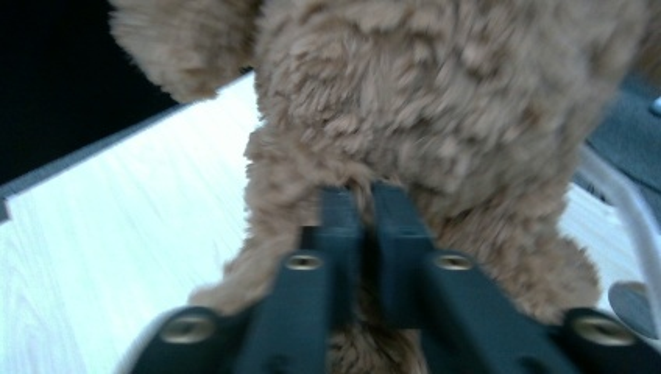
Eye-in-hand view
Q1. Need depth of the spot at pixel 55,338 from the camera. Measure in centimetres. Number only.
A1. 31.8

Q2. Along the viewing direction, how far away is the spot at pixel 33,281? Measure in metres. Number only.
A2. 0.355

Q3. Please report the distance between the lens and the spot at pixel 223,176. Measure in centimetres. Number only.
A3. 42.2

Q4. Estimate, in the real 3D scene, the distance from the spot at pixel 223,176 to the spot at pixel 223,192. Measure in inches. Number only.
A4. 1.0

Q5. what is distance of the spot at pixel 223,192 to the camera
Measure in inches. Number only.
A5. 16.0

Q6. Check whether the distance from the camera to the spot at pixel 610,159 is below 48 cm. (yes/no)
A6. no

